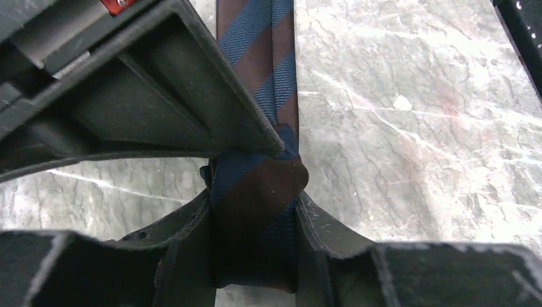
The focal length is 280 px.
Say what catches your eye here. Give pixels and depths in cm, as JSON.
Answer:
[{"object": "small roll", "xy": [255, 211], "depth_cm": 11.8}]

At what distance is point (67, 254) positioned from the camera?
3.5 cm

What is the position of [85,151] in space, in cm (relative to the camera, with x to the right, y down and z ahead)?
(-6.4, -0.1, 9.5)

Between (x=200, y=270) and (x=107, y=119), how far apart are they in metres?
0.061

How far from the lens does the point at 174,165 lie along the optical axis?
0.165 meters

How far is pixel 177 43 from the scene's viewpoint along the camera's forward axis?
0.083 m

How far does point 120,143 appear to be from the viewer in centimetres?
10.3

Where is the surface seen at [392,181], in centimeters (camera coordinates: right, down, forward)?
(6.7, 1.5, 15.0)

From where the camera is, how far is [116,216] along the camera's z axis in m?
0.161

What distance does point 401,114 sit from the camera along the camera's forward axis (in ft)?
0.522

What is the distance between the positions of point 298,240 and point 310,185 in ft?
0.199

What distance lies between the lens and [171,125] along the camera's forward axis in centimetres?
10.4

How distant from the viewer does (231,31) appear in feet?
0.556

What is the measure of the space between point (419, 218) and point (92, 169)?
19.2 centimetres

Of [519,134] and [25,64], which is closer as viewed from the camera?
[25,64]

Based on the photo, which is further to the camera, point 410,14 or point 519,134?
point 410,14

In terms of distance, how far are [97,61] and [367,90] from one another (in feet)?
0.457

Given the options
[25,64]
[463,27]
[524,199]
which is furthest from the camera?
[463,27]
